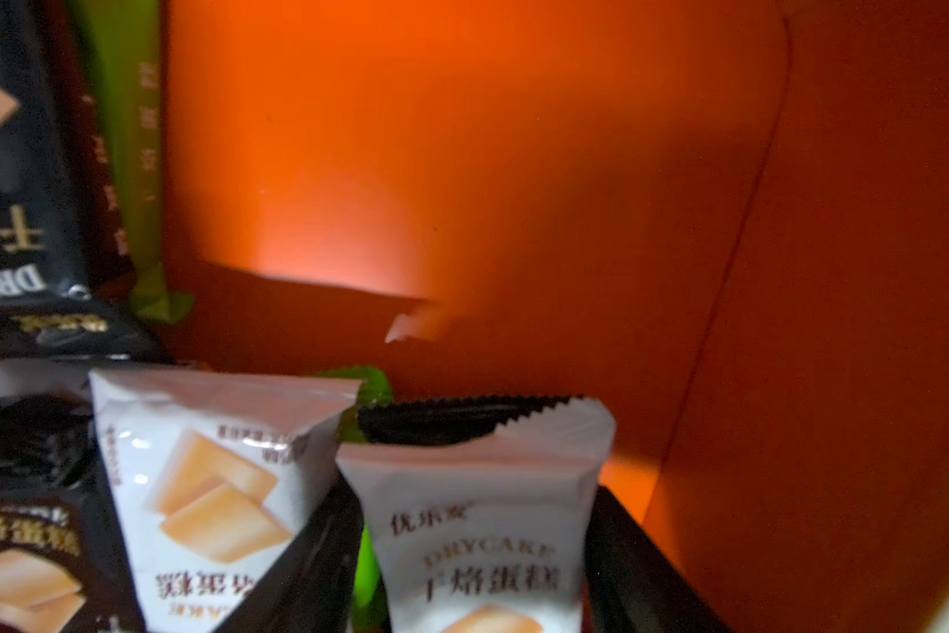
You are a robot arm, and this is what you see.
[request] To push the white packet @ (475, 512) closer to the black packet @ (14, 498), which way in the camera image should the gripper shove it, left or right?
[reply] left
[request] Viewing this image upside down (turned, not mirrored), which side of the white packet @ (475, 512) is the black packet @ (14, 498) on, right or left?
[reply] right
